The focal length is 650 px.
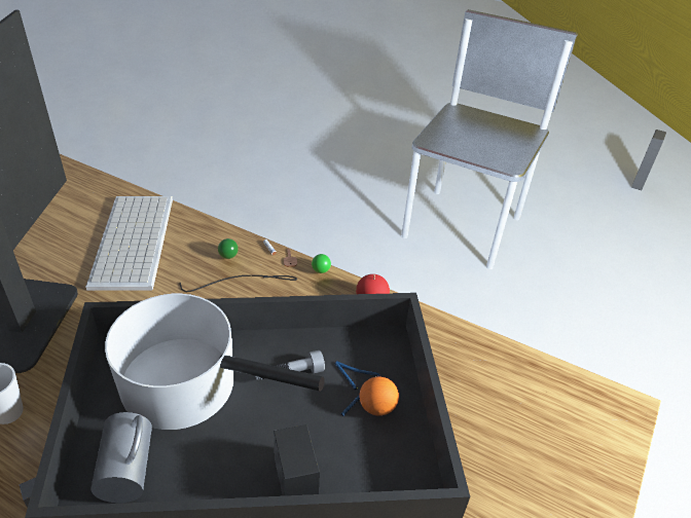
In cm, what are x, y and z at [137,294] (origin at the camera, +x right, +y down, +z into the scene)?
(-41.2, 7.0, 125.3)

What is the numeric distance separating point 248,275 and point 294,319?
175 mm

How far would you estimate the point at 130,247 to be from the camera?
133.2cm

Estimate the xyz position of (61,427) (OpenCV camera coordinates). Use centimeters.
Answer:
(-42.7, 25.3, 94.4)

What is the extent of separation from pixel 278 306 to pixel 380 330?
0.660 feet

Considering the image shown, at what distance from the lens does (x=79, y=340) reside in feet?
3.480

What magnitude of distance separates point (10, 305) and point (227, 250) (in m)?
0.420

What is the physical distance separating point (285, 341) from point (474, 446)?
1.228 feet

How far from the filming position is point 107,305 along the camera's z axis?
112.4cm

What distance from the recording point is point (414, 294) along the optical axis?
1192 millimetres

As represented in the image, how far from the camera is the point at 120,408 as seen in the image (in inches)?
41.36

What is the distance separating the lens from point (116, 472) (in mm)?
888

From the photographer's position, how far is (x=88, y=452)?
3.236 ft

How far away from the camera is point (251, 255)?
1.359 meters

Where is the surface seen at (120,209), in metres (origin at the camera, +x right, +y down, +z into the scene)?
(-0.506, -0.112, 1.426)

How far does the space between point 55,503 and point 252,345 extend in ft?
1.346

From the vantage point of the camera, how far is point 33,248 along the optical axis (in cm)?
133.7

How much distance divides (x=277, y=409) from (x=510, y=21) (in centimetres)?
194.4
